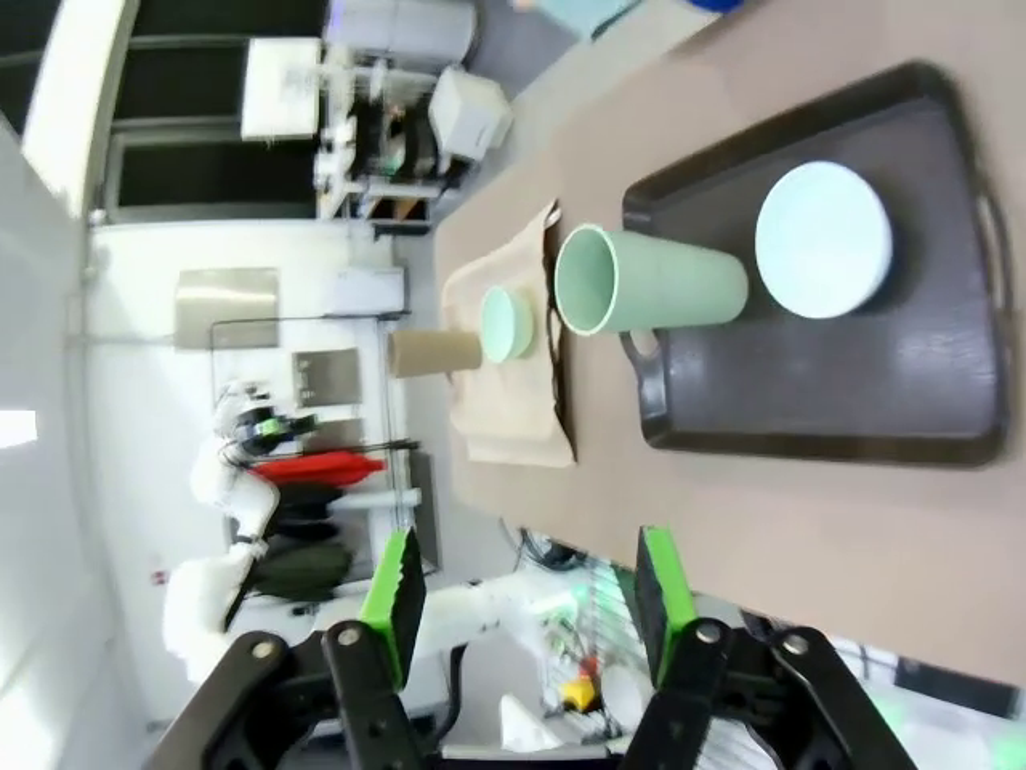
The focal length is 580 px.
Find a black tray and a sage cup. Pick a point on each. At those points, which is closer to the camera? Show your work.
Black tray: pixel (866, 387), depth ≈ 39.6 cm
Sage cup: pixel (667, 287), depth ≈ 43.7 cm
Compare the depths: 39.6 < 43.7
Closer to the camera: black tray
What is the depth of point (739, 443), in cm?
50.6
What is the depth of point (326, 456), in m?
4.28
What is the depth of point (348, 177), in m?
3.02
